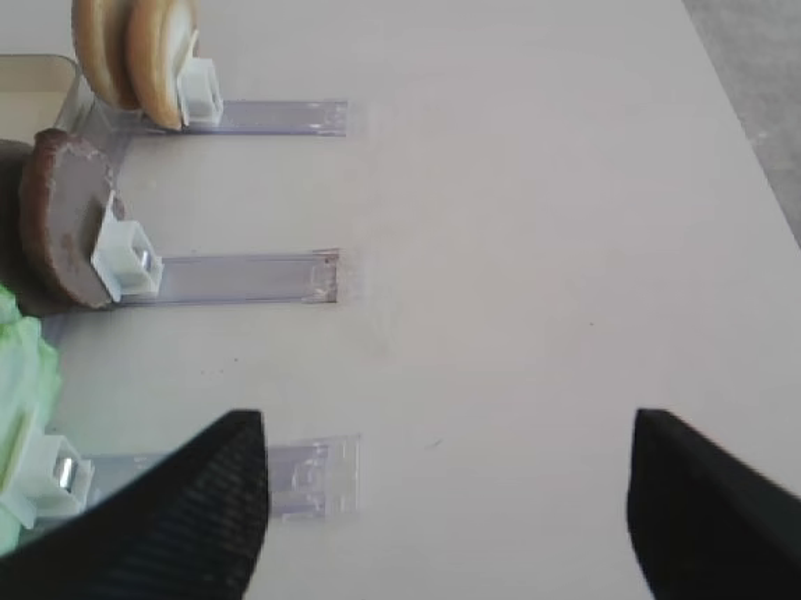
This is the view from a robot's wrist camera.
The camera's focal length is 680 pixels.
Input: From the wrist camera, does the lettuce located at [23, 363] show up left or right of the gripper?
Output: left
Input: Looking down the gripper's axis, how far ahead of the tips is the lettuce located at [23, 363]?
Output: 5.0 in
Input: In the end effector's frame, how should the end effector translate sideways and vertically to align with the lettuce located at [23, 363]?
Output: 6.2 in left and 1.7 in down
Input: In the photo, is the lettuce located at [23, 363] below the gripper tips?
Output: no
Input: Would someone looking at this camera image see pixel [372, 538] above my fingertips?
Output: no
